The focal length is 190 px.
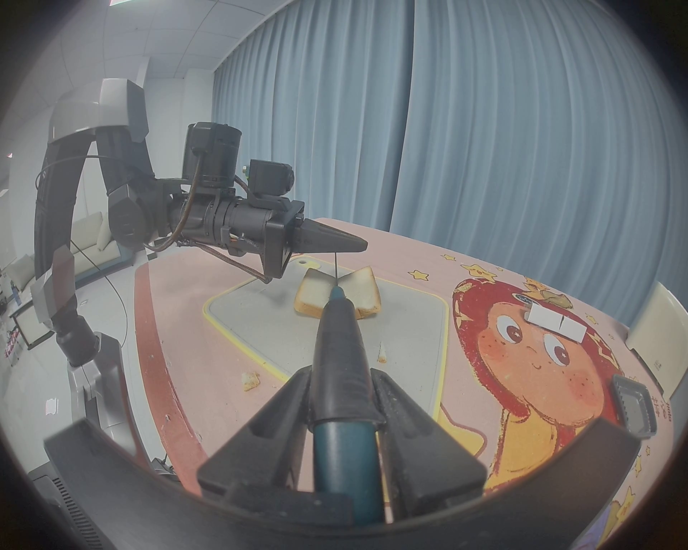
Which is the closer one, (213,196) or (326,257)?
(213,196)

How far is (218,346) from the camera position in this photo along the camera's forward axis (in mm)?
147

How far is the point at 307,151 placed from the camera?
121.6 cm

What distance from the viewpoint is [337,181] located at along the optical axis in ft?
3.768

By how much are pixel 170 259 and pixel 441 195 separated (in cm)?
103.4

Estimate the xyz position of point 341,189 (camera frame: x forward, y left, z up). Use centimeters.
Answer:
(116.6, 1.4, 56.0)

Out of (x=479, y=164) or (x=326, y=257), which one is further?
(x=479, y=164)

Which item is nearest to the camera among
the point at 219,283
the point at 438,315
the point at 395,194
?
the point at 438,315

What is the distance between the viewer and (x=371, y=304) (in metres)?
0.196

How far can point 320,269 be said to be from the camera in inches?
11.49

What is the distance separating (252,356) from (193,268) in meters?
0.238

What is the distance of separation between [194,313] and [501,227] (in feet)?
3.536

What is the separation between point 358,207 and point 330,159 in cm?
41.5

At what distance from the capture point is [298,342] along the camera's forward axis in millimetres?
162

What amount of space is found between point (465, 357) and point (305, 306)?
170 millimetres

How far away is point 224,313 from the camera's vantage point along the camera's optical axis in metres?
0.183

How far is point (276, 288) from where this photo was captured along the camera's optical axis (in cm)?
23.6

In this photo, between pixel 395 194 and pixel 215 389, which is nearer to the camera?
pixel 215 389

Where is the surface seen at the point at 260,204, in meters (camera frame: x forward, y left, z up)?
(0.153, 0.074, 0.063)

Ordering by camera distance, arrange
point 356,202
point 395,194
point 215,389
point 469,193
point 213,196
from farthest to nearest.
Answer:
point 356,202, point 395,194, point 469,193, point 213,196, point 215,389

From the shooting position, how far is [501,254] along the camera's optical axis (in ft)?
2.383

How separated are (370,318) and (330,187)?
1215 mm

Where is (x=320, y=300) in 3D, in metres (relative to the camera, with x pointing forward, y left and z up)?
(0.192, 0.023, -0.026)
